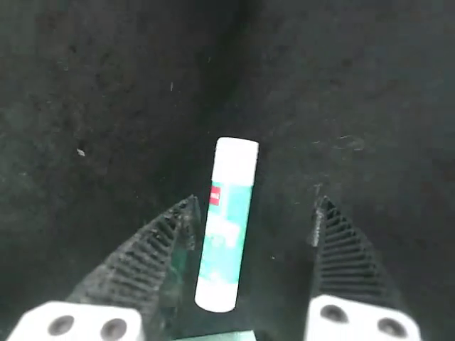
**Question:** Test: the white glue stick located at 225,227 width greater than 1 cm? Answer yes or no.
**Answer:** Yes.

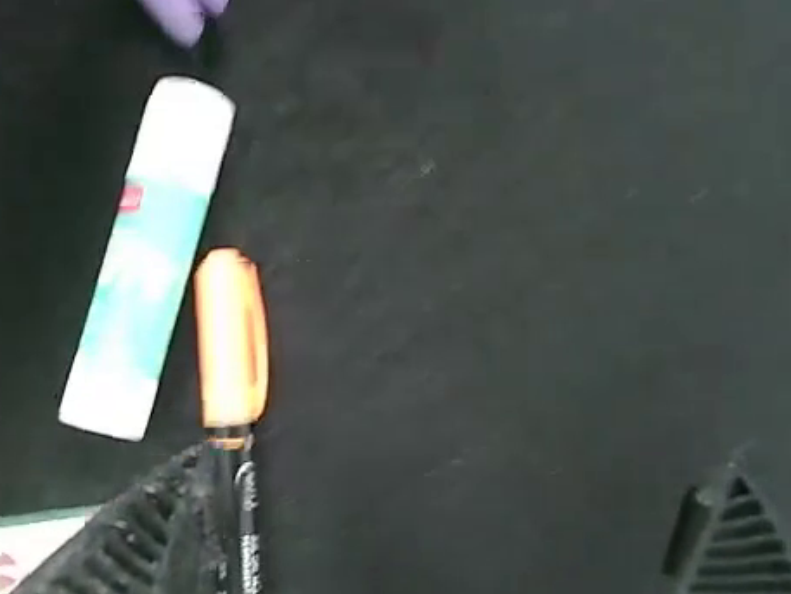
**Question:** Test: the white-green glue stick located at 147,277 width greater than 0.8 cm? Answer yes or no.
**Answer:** Yes.

